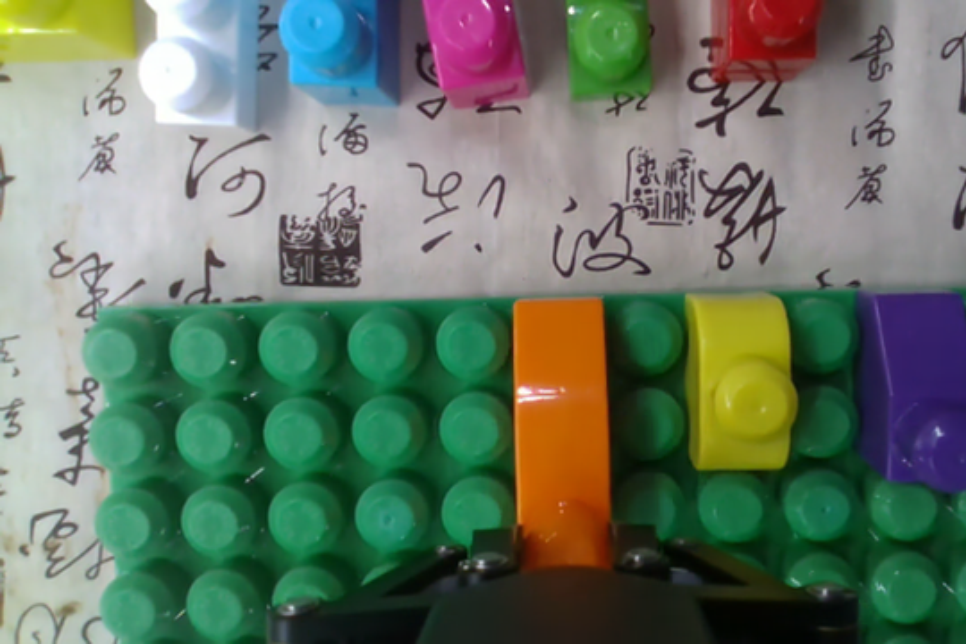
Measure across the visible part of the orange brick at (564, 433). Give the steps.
True span ≈ 2.6 cm
Edges: (515, 435), (608, 433)
Span in the image = √((608 − 515)² + (435 − 433)²) = 93 px
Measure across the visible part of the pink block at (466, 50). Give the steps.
True span ≈ 3.0 cm
Edges: (435, 56), (519, 40)
Span in the image = √((519 − 435)² + (56 − 40)²) = 86 px
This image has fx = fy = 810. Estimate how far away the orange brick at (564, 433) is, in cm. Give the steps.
Depth = focal length × true span ÷ span in the image = 810 × 2.6 ÷ 93 = 22.6 cm
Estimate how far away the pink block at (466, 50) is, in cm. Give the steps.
Depth = focal length × true span ÷ span in the image = 810 × 3.0 ÷ 86 = 28.3 cm
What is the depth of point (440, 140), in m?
0.32
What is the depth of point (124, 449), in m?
0.29
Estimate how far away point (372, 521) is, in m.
0.29
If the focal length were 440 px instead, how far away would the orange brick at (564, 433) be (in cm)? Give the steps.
Depth = focal length × true span ÷ span in the image = 440 × 2.6 ÷ 93 = 12.3 cm
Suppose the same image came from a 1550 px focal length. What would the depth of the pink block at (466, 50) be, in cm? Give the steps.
Depth = focal length × true span ÷ span in the image = 1550 × 3.0 ÷ 86 = 54.1 cm
